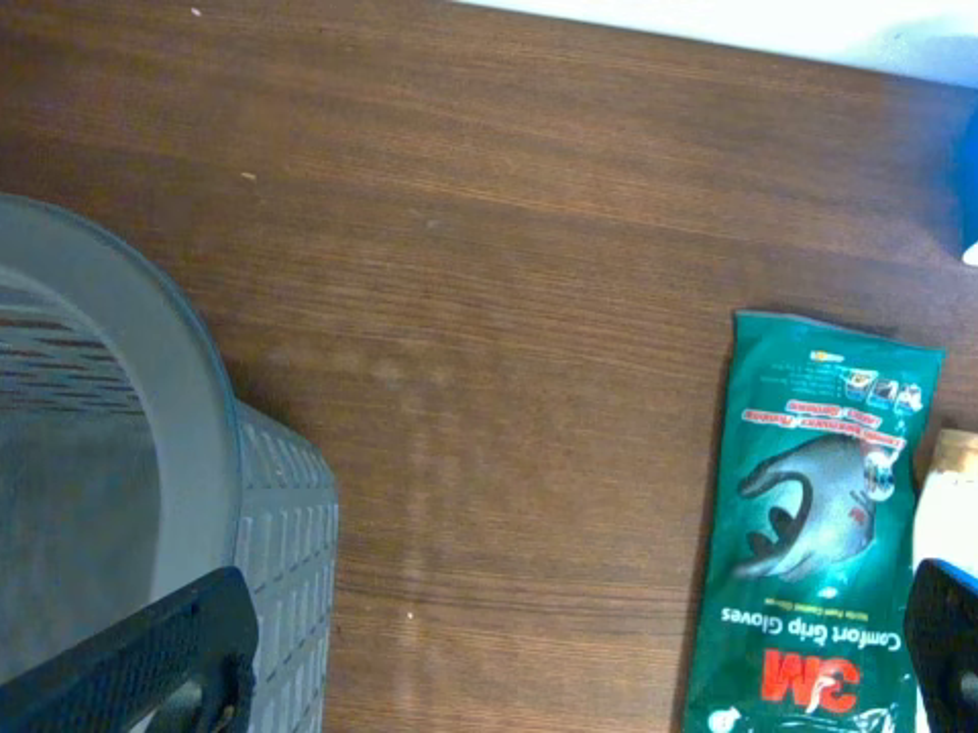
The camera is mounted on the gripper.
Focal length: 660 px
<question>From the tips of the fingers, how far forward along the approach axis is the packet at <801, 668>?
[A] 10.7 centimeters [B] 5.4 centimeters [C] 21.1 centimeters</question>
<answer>C</answer>
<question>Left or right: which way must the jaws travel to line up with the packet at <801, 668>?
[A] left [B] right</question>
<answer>B</answer>
